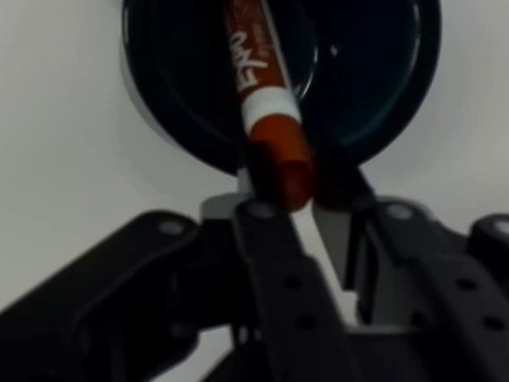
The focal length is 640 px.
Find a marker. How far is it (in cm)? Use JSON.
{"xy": [269, 115], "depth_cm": 19.2}
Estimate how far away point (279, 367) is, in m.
0.077
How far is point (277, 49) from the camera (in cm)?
22.0
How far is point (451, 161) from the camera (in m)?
0.306
